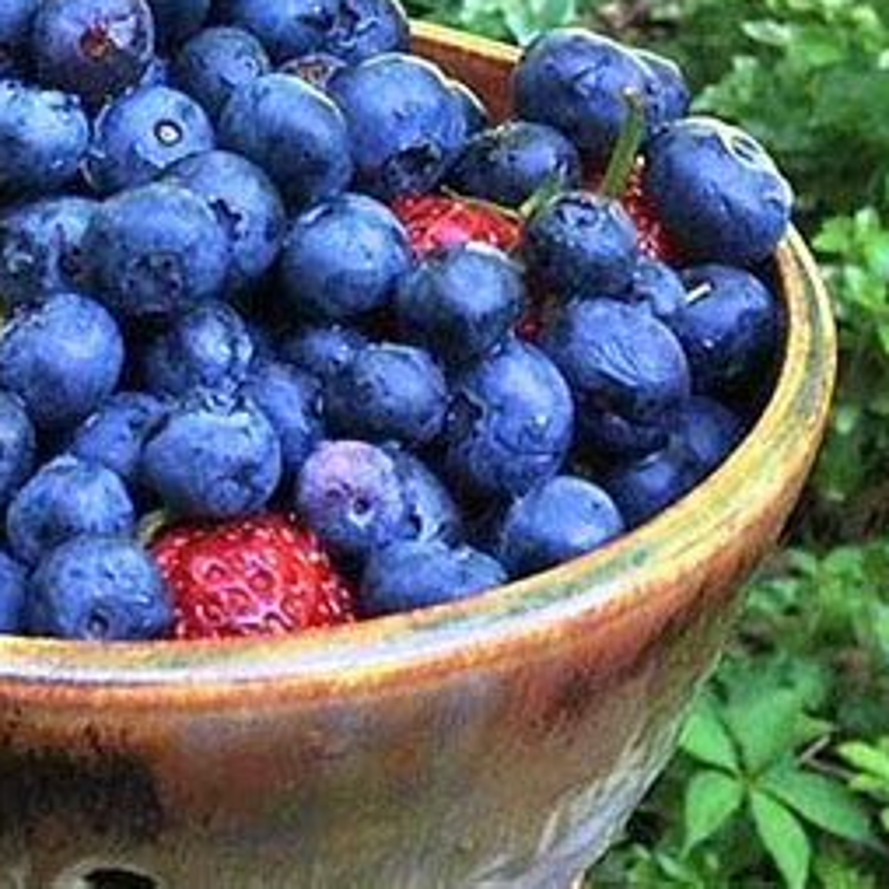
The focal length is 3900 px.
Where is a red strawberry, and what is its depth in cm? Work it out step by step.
Pixel: (250, 579)
Edge pixels: (159, 568), (351, 596)
Size in the image = √((351 - 159)² + (596 - 568)²) = 194 px
Physical size ≈ 1.8 cm
Depth = focal length · physical size / size in the image = 3900 · 1.8 / 194 = 36.2 cm
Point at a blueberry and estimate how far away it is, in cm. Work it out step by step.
Pixel: (505, 425)
Edge pixels: (481, 498), (533, 351)
Size in the image = √((533 - 481)² + (498 - 351)²) = 156 px
Physical size ≈ 1.5 cm
Depth = focal length · physical size / size in the image = 3900 · 1.5 / 156 = 37.5 cm
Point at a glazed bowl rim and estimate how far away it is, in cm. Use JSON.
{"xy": [141, 666], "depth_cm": 34.8}
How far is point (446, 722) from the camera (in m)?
0.356
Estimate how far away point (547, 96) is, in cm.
41.0
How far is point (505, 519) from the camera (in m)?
0.374
